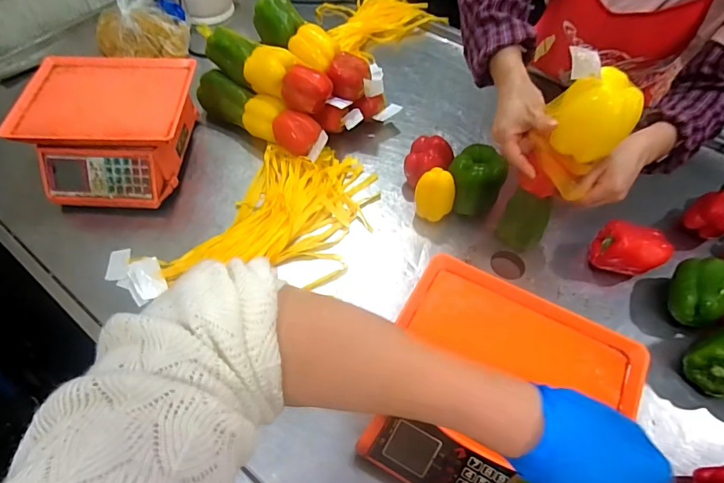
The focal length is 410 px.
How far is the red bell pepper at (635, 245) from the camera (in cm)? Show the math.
Edge pixels: (591, 241), (668, 260)
Actual size ≈ 13.4 cm
Apparent size = √((668 − 591)² + (260 − 241)²) = 79 px
Depth = focal length × actual size ÷ apparent size = 410 × 13.4 ÷ 79 = 69.5 cm
